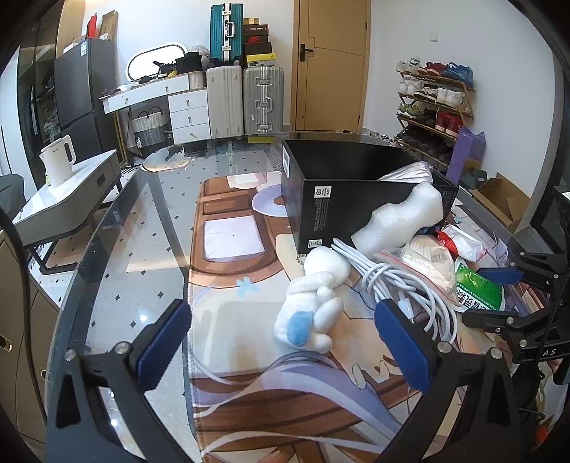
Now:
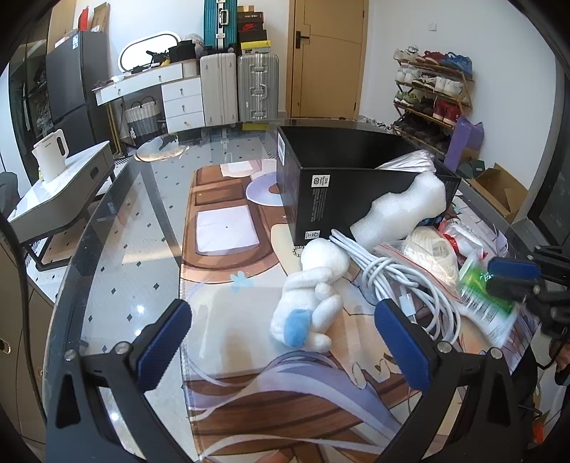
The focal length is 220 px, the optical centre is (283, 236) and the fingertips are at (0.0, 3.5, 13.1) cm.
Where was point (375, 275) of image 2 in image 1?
[374, 280]
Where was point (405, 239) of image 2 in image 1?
[404, 247]
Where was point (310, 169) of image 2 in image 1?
[313, 180]
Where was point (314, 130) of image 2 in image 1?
[317, 143]
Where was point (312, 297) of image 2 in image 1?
[314, 300]
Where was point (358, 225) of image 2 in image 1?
[359, 234]
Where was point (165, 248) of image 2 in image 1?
[171, 257]
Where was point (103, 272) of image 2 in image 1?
[107, 279]
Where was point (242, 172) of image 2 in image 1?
[249, 184]
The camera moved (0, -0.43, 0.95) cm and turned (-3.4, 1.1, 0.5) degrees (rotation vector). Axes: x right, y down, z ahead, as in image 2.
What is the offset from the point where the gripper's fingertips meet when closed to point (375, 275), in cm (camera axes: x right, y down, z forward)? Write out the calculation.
Same point in image 1: (374, 280)
Lens distortion: small
Without the rotation = (374, 280) rotated by (3.4, -1.1, -0.5) degrees = (369, 266)
Shift in y = 266 - 275 = -9 px, too small to triangulate
Depth ~ 13.6 cm
Right of the camera ~ 6.1 cm
Down from the camera ~ 2.6 cm
Offset = (right, down, depth) - fingertips = (6.1, 2.6, 13.6) - (0.0, 3.5, 13.1) = (6.1, -0.9, 0.5) cm
Between the fingers? no
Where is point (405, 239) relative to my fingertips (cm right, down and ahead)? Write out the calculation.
Same point in image 1: (404, 247)
Lens distortion: too large to triangulate
Depth ~ 15.5 cm
Right of the camera ~ 9.6 cm
Down from the camera ~ 0.2 cm
Offset = (right, down, depth) - fingertips = (9.6, 0.2, 15.5) - (0.0, 3.5, 13.1) = (9.6, -3.3, 2.4) cm
Between the fingers? no
